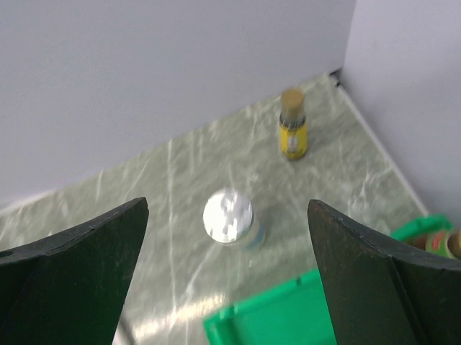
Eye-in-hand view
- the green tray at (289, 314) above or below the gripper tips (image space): below
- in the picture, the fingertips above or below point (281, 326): above
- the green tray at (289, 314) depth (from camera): 15.6 inches
